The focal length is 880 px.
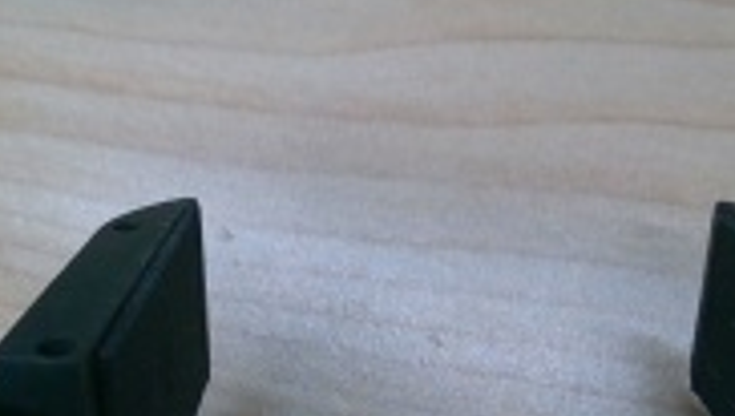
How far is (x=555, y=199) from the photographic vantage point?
0.13 meters

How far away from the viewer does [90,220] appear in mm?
131

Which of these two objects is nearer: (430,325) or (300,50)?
(430,325)

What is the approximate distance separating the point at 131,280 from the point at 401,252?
0.05 meters

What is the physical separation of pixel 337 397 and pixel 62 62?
0.244 ft

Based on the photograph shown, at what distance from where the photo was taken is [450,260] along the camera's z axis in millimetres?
124

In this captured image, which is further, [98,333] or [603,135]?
[603,135]

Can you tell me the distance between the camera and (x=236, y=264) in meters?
0.12

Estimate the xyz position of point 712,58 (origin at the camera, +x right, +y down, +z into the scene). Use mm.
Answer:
(55, -24, 139)

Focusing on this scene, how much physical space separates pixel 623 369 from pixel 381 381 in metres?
0.03

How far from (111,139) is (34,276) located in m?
0.03

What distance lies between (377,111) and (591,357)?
5.0 cm

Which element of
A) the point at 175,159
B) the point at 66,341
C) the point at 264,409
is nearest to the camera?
the point at 66,341

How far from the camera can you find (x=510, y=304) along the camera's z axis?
12.0 centimetres

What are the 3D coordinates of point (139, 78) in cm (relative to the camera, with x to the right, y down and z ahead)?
(-3.7, -2.1, 14.4)

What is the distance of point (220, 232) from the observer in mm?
128

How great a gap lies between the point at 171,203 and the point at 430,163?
0.157 feet

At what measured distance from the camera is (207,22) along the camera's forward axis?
0.488 feet

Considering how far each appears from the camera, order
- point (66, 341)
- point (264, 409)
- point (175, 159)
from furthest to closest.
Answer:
point (175, 159) > point (264, 409) > point (66, 341)

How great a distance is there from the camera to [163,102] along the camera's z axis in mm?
141

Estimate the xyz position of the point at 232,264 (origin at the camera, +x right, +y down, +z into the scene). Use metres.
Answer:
(-0.019, 0.008, 0.125)

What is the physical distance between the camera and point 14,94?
0.471ft
